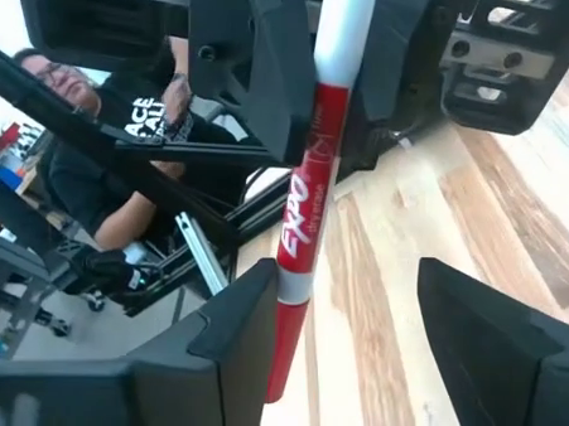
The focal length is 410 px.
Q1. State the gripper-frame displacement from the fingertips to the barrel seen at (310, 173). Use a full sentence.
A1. The fingertips will meet the barrel seen at (310, 173) after a gripper-frame move of 1.0 centimeters to the left, 2.7 centimeters up and 0.2 centimeters back.

